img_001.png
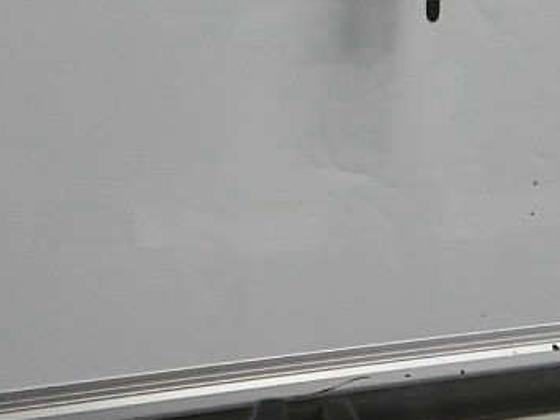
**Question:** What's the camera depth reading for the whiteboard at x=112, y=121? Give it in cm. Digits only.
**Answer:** 26.7

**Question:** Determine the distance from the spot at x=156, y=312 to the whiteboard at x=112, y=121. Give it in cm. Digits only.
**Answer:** 7.5

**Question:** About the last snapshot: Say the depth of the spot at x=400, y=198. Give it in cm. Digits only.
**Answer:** 29.9

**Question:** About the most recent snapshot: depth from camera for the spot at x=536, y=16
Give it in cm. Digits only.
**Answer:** 28.4

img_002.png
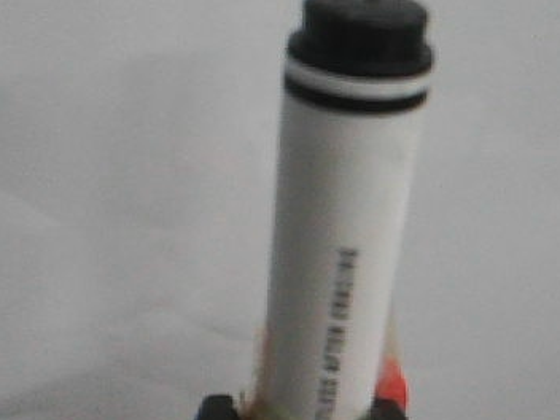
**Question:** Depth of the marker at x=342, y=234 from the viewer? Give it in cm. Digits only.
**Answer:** 8.2

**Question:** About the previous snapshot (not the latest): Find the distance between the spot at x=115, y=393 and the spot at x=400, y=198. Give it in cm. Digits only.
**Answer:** 13.4

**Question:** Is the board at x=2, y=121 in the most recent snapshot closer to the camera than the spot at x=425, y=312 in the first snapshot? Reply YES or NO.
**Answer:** YES

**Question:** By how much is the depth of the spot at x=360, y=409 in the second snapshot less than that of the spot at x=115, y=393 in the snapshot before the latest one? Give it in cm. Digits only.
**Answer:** 21.1

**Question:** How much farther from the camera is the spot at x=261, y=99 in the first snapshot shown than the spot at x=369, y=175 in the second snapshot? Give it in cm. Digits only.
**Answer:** 19.5

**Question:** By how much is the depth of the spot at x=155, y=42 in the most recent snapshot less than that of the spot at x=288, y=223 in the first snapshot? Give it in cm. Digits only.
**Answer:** 16.0

